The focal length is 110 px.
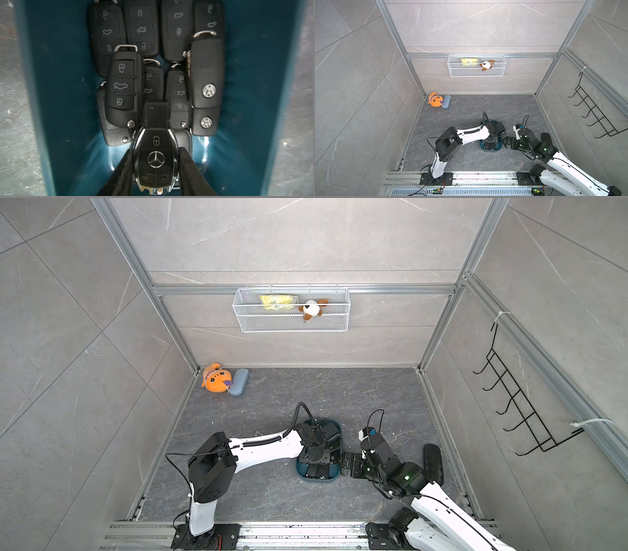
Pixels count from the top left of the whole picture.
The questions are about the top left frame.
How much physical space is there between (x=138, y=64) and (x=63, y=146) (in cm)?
8.2

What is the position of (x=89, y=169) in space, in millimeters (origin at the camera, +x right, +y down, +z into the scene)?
(-68, 71, 112)

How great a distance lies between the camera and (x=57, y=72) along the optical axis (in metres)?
0.08

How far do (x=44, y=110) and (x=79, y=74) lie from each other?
3.9 cm

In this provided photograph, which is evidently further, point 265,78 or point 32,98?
point 265,78

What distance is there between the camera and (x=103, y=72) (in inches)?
4.33

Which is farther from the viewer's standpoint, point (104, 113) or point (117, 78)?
point (104, 113)

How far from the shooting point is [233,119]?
11.4 cm

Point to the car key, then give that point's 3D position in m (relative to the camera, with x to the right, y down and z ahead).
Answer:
(156,161), at (0.000, 0.043, 0.075)

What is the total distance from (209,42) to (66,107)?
0.13m

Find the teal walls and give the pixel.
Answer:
(59, 85)

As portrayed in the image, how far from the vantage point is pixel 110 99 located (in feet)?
0.32

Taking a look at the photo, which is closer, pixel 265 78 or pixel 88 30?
pixel 265 78

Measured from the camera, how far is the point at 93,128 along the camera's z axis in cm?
11.7

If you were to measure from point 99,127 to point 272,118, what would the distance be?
161mm

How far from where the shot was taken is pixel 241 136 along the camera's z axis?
10.6 centimetres

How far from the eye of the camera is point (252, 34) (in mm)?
91

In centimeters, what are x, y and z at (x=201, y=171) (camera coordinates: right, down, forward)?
(6.4, 10.1, 15.2)

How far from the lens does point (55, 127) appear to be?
0.07m
